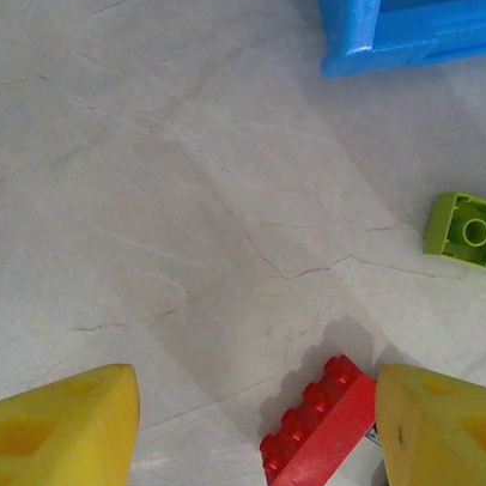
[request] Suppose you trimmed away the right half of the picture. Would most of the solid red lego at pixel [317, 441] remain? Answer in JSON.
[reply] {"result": "no"}
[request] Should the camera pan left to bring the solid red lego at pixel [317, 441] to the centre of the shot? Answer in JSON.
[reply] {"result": "no"}
